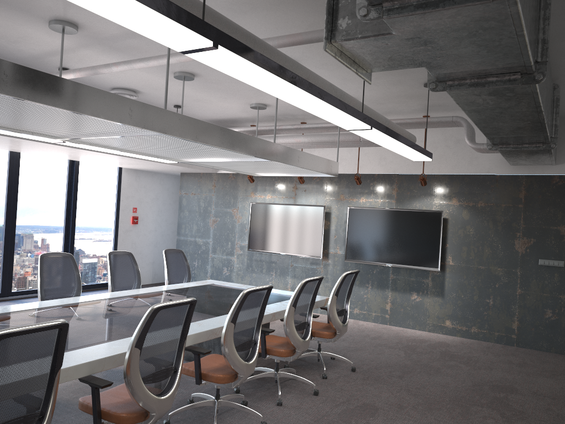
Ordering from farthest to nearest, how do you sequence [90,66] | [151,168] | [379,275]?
[151,168], [379,275], [90,66]

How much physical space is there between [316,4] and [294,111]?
12.5ft

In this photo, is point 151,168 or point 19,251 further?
point 151,168

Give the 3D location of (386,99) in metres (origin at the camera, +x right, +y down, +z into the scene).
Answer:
(1.39, -1.50, 6.53)

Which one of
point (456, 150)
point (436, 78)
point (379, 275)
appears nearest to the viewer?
point (436, 78)

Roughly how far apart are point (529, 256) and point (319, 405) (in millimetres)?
4365

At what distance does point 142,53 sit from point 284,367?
12.3 ft

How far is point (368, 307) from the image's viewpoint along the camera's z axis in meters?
8.37

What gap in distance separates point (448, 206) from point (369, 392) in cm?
384

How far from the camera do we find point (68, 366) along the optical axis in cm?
290

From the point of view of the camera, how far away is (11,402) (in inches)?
91.5

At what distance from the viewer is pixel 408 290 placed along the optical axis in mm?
8038

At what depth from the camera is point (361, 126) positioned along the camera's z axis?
3.84 metres

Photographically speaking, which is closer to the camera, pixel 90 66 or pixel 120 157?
pixel 90 66

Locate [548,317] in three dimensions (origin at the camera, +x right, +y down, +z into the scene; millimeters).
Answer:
(3802, 1504, 7003)

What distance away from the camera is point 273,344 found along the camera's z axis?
479 centimetres

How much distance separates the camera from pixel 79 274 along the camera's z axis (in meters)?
5.55

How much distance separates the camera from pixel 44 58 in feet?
18.3

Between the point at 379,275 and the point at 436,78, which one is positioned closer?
the point at 436,78

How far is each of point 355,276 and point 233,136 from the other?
223 cm

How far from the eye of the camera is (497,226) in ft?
24.2

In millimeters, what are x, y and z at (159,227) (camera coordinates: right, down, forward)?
(-2866, 365, 11373)

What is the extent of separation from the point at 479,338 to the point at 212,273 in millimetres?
5214
